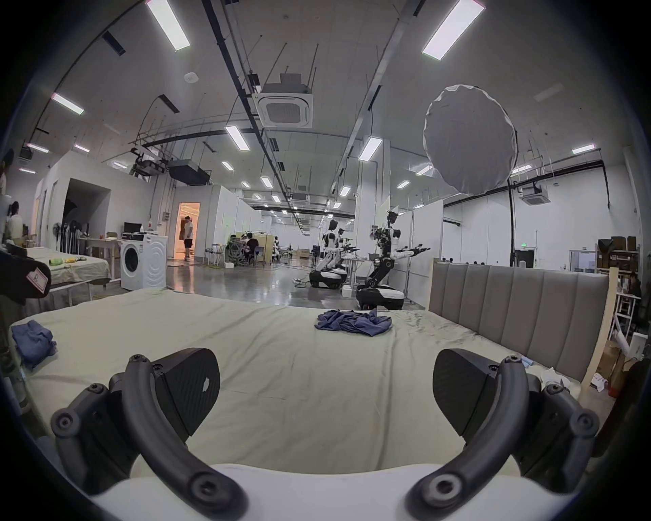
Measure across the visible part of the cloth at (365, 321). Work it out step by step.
Actual size: about 35.0 cm
Edges: (318, 315), (391, 325)
Size in pixels = sqrt((391 - 318)^2 + (325 - 315)^2) = 74 px
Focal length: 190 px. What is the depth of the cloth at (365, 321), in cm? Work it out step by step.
Distance = focal length * actual size / size in pixels = 190 * 35.0 / 74 = 89.9 cm
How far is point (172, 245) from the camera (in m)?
6.255
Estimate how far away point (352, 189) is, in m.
7.846
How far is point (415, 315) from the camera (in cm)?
111.0
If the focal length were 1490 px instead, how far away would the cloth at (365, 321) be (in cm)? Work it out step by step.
Distance = focal length * actual size / size in pixels = 1490 * 35.0 / 74 = 704.7 cm
